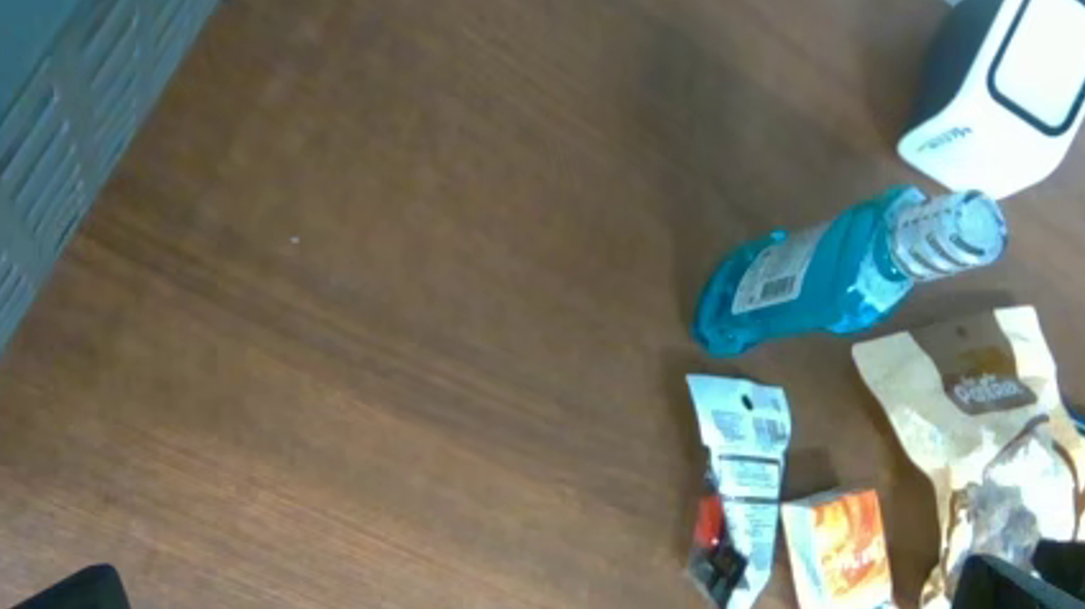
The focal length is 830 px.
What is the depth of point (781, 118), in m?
0.517
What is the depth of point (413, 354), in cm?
40.9
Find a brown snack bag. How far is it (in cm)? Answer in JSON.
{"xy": [958, 374], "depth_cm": 52.6}
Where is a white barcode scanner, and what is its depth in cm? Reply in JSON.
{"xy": [1024, 34], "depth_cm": 49.7}
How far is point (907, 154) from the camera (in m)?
0.545
